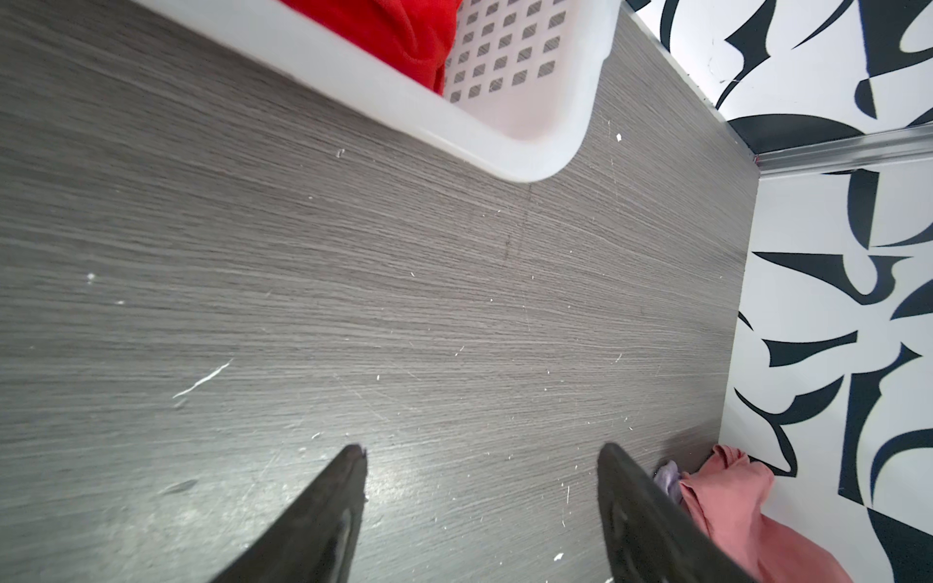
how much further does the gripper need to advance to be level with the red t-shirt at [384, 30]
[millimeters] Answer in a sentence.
The red t-shirt at [384, 30] lies ahead of the gripper tips, along the gripper axis, by 119 mm.

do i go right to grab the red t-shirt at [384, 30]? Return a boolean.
False

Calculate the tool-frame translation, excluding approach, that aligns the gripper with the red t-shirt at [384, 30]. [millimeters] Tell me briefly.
It's 41 mm to the left and 116 mm up.

